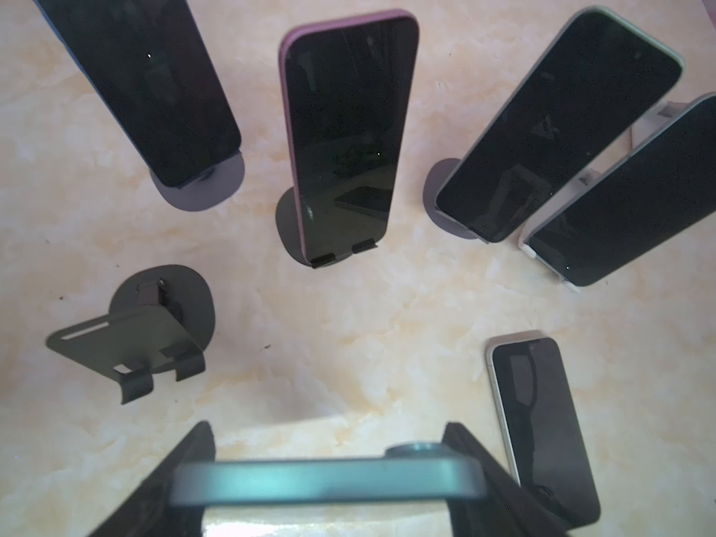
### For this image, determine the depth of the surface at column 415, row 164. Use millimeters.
329mm

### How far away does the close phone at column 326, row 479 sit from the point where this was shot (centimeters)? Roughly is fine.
6cm

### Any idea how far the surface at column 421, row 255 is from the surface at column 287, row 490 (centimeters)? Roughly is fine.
26cm

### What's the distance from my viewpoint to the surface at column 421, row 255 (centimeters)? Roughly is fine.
30cm

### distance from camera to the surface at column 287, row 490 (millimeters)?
61mm

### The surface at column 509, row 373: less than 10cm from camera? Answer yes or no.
no

